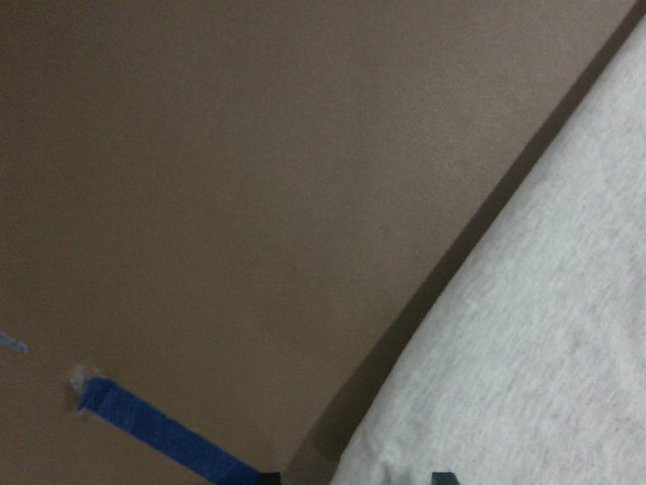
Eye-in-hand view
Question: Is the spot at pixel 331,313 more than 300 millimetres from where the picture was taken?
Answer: no

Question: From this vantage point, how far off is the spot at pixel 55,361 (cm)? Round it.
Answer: 13

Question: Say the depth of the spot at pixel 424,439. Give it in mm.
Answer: 165

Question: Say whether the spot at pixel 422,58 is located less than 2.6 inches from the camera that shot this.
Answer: no

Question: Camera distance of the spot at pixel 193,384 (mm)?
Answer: 143

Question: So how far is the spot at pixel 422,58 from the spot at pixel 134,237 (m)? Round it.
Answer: 0.11

